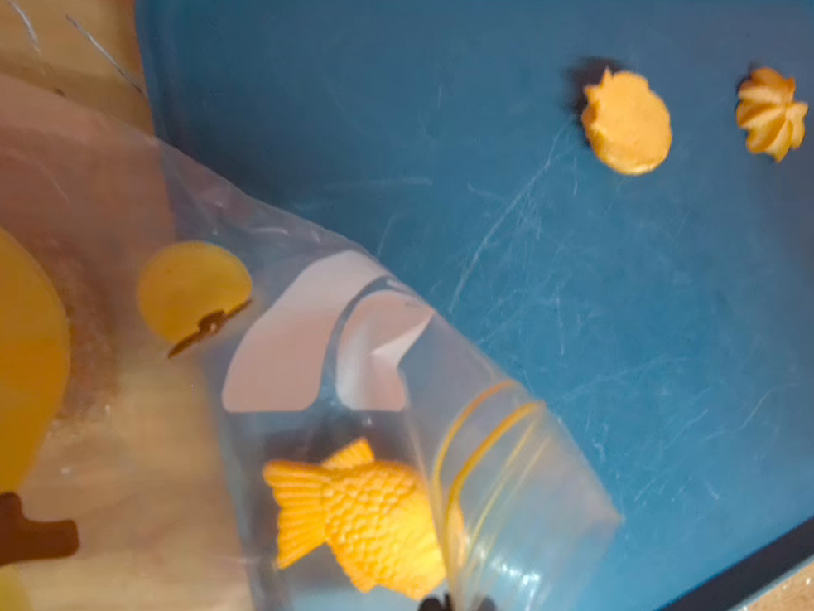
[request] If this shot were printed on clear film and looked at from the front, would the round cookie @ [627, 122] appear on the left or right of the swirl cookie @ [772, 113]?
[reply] left
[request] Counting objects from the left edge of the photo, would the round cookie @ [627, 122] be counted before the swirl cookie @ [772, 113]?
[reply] yes
